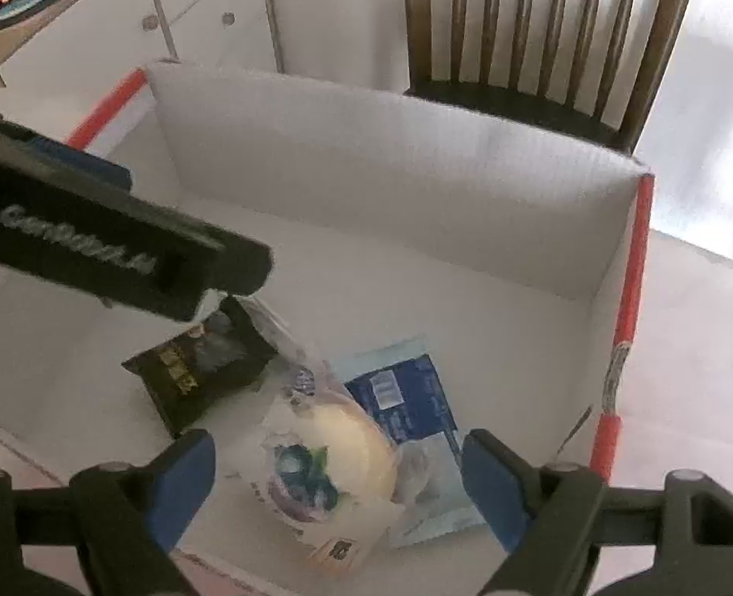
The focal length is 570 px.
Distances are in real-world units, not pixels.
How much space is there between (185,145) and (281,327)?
123mm

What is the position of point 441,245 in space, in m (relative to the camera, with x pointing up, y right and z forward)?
(0.028, 0.040, 0.307)

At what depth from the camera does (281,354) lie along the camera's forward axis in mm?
269

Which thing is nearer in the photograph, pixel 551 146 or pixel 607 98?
pixel 551 146

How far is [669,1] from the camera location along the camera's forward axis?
0.624 m

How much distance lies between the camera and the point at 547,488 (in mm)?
91

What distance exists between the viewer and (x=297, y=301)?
307 millimetres

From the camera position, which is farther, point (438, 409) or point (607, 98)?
point (607, 98)

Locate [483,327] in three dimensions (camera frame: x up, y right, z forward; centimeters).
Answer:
(-1.5, 6.0, 29.3)

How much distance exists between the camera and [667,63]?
70.1 cm

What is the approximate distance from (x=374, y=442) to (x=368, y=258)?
0.128 meters

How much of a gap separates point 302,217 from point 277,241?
2.0cm

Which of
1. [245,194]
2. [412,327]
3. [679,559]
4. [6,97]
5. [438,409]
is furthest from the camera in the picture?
[6,97]

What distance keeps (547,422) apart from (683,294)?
0.397 ft

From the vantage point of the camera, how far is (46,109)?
43.5 centimetres

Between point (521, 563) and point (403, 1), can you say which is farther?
point (403, 1)

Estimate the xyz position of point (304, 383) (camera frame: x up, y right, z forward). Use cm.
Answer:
(-3.4, -2.5, 22.8)

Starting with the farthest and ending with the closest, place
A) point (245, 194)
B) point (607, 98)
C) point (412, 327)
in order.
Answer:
point (607, 98), point (245, 194), point (412, 327)

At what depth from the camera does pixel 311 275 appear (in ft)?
1.036

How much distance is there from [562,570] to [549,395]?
21.8 cm

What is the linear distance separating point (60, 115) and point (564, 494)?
19.21 inches

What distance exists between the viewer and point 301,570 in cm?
22.5

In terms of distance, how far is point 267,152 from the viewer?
11.62 inches
